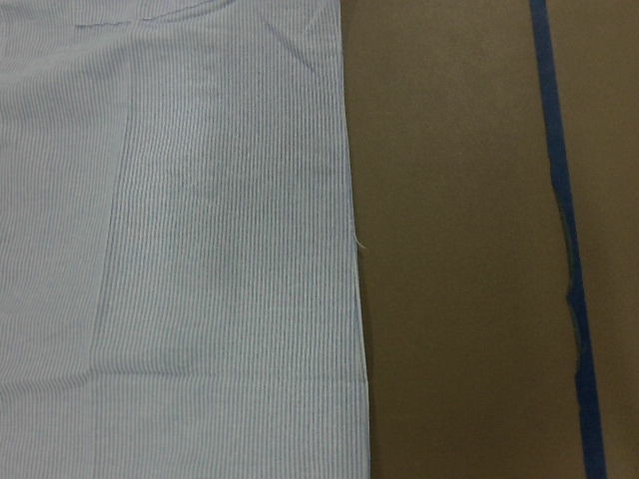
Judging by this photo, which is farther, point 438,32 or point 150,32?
point 150,32

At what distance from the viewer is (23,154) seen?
0.315m

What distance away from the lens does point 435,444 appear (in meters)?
0.239

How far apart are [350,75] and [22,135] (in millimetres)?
229

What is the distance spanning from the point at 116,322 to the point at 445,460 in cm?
20.1

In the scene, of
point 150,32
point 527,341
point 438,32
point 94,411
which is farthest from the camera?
point 150,32

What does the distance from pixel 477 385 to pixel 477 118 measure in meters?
0.154

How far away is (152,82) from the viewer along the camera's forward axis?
0.314 m

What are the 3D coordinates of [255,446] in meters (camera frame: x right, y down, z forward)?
(-0.035, 0.113, 0.249)

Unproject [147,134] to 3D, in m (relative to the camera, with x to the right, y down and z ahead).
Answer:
(-0.115, -0.069, 0.305)

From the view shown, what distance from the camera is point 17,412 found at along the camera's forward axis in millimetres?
273

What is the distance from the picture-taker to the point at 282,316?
0.265 m

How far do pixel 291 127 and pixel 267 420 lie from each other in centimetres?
17.5

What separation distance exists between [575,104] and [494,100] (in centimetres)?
4.5

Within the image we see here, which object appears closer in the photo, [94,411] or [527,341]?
[527,341]

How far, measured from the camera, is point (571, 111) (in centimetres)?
26.9

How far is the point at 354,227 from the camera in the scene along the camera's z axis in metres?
0.268

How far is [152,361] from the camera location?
267mm

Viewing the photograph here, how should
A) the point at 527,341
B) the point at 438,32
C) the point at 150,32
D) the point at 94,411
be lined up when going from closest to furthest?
the point at 527,341 → the point at 94,411 → the point at 438,32 → the point at 150,32

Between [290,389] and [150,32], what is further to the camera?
[150,32]

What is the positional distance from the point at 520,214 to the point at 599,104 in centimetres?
8.2

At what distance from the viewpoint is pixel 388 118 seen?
0.934 ft

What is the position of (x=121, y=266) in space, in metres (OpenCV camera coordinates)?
(-0.123, 0.018, 0.285)
